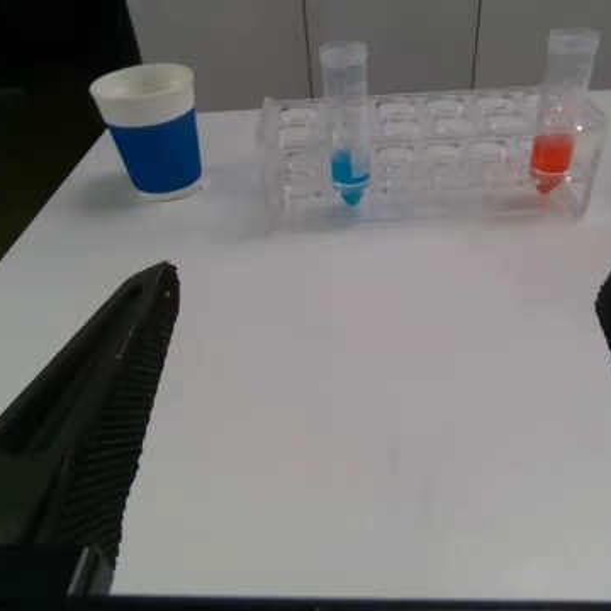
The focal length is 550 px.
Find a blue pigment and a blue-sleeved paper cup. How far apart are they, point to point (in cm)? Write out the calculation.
Blue pigment: at (352, 184), depth ~ 39.6 cm
Blue-sleeved paper cup: at (163, 162), depth ~ 43.6 cm
Gap in the image plane ~ 15.1 cm
Depth gap = 43.6 - 39.6 = 4.0 cm
Distance = sqrt(gap in the image plane**2 + depth gap**2) = sqrt(15.1**2 + 4.0**2) = 15.6 cm
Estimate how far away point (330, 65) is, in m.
0.362
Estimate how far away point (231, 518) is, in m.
0.245
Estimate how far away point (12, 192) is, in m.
2.094
